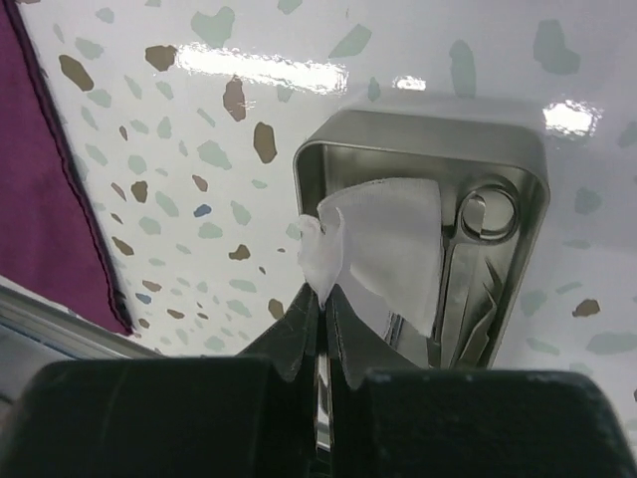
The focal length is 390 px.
Compared with point (66, 176), is point (499, 24) closer to the camera? Yes or no? Yes.
Compared with point (108, 306), is point (375, 48) closer to the camera? Yes or no? Yes.
Give me the range from the camera to point (588, 211). I need it in meters. Round it. Roughly 0.14 m.
How far does the camera sit from point (301, 31)? I need it in meters. Round it. Roughly 0.15 m.
